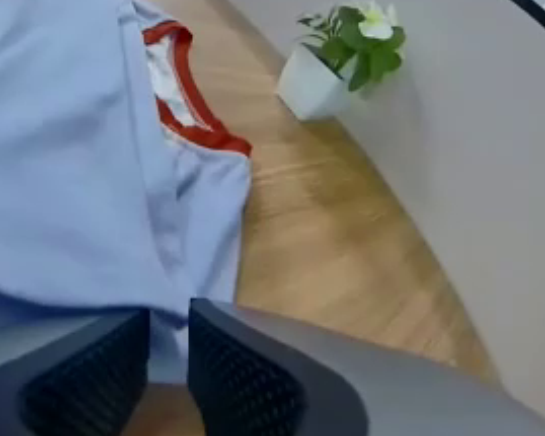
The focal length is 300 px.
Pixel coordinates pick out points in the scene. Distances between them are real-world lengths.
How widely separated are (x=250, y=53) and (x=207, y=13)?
4.35 inches

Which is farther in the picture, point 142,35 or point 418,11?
point 418,11

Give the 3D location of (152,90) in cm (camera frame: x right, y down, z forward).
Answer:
(-8.9, -9.8, 21.0)

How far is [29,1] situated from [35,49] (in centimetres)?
9.0

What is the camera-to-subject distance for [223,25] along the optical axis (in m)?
0.395

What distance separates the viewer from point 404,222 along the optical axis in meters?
0.347

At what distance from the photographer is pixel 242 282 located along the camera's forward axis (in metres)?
0.186

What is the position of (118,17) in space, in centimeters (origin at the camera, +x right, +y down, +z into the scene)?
(-14.5, -20.0, 23.6)

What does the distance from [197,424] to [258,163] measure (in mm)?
189

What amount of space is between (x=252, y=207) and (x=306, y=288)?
0.067 meters

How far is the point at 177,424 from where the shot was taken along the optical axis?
125 mm

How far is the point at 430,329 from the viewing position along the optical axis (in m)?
0.275

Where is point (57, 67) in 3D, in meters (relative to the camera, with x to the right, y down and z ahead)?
(-0.148, -0.104, 0.162)

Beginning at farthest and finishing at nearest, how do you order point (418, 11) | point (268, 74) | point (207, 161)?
point (268, 74) → point (418, 11) → point (207, 161)

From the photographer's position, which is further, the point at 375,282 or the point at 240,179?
the point at 375,282

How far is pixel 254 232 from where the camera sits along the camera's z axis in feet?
0.698

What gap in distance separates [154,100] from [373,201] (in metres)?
0.240

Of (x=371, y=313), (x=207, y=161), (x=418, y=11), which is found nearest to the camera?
(x=207, y=161)

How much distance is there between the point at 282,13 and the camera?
0.415 metres

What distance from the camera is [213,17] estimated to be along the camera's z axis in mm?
396

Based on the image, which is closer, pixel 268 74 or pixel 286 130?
pixel 286 130

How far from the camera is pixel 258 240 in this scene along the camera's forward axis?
0.212m

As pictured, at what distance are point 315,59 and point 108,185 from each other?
0.249 metres
